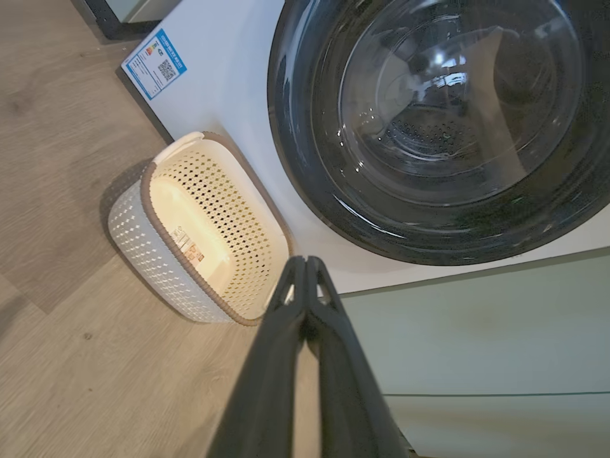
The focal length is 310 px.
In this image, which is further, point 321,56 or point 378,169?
point 378,169

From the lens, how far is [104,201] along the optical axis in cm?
47.5

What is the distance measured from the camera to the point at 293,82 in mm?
418

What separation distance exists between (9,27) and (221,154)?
0.352 m

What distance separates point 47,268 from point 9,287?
44 millimetres

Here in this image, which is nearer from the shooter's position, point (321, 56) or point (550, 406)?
point (321, 56)

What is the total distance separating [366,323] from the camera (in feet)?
2.367

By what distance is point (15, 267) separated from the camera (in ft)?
1.207

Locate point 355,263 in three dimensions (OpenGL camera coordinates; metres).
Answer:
(0.099, -0.067, -0.618)

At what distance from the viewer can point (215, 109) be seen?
1.700ft

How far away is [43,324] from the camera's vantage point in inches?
14.87

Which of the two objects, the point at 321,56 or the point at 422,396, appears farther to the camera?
the point at 422,396

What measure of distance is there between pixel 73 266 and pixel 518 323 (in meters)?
0.742

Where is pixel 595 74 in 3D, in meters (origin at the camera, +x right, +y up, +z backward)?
(0.330, 0.176, -0.334)

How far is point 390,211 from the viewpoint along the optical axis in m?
0.496

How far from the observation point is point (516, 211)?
434mm

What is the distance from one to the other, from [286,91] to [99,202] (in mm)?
324

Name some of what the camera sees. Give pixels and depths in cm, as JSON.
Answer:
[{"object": "door", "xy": [472, 126], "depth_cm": 42.4}]
